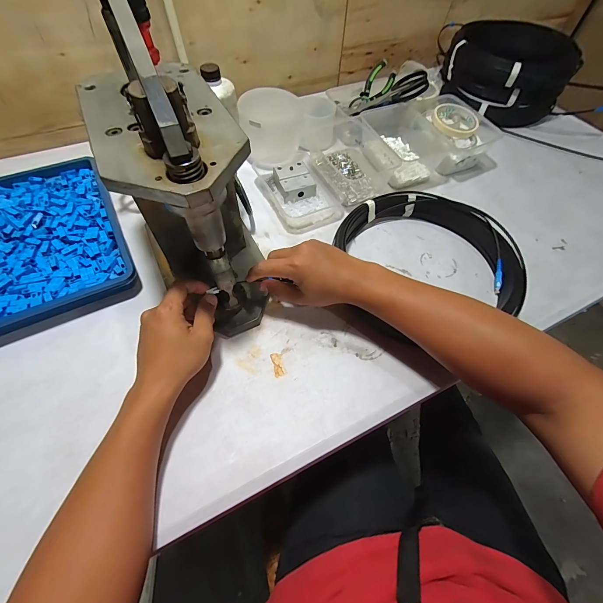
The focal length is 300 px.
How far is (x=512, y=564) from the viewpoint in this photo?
1.242ft

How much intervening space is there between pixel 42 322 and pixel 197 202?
0.34 metres

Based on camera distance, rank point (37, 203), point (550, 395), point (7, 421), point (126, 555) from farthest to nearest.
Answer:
point (37, 203) > point (7, 421) > point (550, 395) > point (126, 555)

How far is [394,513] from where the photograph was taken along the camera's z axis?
0.43m

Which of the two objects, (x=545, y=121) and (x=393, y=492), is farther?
(x=545, y=121)

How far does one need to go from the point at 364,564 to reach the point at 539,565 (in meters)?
0.26

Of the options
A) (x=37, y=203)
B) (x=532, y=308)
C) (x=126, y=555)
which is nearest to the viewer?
(x=126, y=555)

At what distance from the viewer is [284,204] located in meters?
0.56

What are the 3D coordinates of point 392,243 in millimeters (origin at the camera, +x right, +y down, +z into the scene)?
(158, -100, 518)

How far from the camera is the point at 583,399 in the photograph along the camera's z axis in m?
0.26

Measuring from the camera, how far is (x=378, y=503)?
43.3 cm

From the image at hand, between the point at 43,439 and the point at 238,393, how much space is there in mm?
218

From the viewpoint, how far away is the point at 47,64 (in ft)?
1.95

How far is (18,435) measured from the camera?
33.7 cm

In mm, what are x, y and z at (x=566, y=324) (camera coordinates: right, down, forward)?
(1095, 97, 1227)

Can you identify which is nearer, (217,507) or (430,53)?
(217,507)

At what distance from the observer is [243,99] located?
53.3cm

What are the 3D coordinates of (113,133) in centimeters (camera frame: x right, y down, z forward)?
(-18.0, -16.1, 28.5)

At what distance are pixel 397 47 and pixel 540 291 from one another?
88.9cm

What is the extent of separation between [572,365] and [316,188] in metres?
0.46

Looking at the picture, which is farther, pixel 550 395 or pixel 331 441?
pixel 331 441

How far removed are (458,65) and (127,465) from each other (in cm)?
95.9

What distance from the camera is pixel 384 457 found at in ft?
1.65
